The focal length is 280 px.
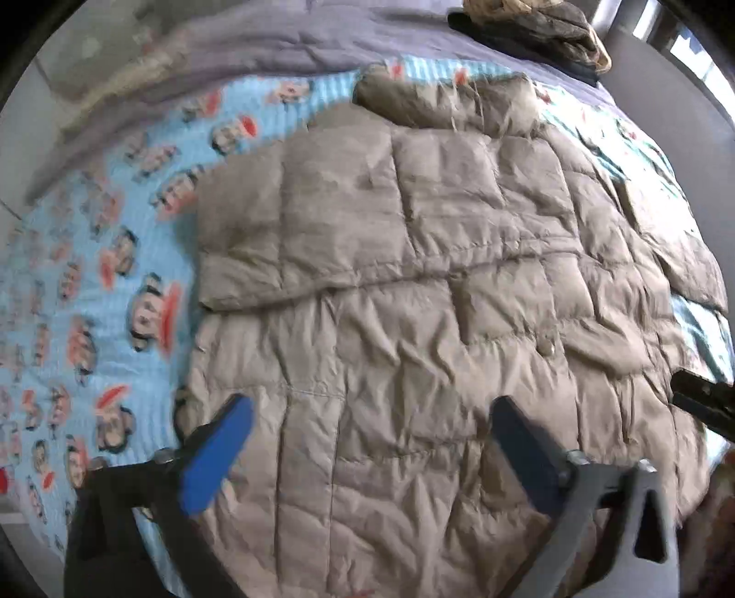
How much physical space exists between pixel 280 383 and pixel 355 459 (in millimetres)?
70

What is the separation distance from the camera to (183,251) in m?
0.24

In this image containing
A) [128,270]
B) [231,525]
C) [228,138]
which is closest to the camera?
[231,525]

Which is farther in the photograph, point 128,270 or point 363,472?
point 128,270

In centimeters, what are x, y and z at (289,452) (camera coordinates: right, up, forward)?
(-5.2, -8.8, 16.3)

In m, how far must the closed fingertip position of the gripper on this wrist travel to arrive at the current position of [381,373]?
0.05

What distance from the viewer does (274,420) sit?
17.1 cm

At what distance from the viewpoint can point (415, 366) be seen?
179mm

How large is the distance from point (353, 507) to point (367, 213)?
0.21 metres

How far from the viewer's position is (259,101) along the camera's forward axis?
0.30 metres

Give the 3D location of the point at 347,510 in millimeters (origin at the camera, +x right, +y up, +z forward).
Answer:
(-15, -125, 151)

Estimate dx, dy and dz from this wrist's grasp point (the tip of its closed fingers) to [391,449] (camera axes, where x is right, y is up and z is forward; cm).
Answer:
(1.3, -4.8, 3.2)

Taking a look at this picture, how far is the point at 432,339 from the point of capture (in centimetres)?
18.7

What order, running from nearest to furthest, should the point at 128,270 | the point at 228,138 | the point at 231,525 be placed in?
the point at 231,525 < the point at 128,270 < the point at 228,138

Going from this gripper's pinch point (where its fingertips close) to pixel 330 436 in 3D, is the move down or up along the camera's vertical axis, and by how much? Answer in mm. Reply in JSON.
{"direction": "down", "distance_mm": 42}

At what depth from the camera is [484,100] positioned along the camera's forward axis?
239 mm

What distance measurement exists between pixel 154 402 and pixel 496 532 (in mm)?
289

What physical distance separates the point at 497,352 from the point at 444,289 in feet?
0.19

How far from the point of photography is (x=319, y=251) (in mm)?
196

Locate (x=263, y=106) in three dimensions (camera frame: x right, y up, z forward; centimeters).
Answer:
(-15.1, 29.5, 30.2)

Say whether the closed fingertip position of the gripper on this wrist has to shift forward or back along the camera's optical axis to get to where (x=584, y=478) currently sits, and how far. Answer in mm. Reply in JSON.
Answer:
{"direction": "back", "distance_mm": 81}

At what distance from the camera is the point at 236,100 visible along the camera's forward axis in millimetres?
303

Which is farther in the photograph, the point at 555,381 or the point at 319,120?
the point at 319,120

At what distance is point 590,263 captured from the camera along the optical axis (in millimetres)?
212

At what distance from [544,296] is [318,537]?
24.1cm

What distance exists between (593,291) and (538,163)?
138 millimetres

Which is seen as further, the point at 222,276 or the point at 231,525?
the point at 222,276
